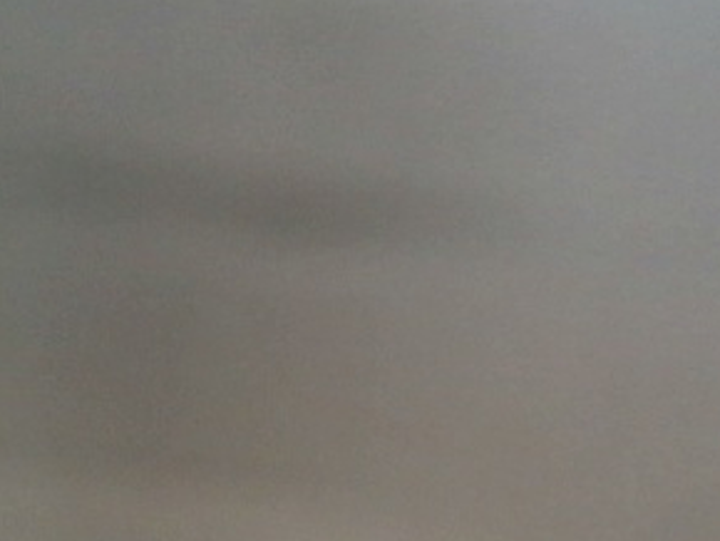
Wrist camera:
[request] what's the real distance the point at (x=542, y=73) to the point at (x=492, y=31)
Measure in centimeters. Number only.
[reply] 3.4
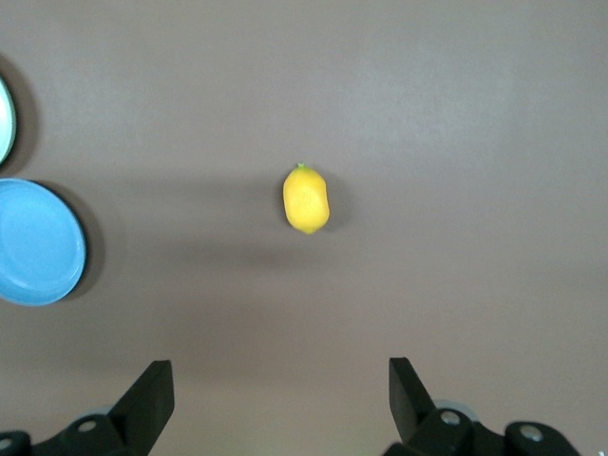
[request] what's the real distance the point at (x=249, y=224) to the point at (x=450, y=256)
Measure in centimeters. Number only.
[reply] 29.1
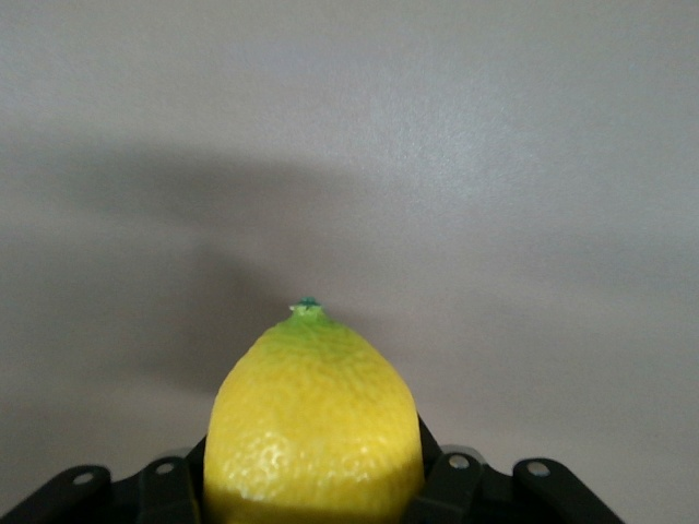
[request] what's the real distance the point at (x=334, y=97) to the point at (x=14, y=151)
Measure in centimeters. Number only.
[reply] 16.3
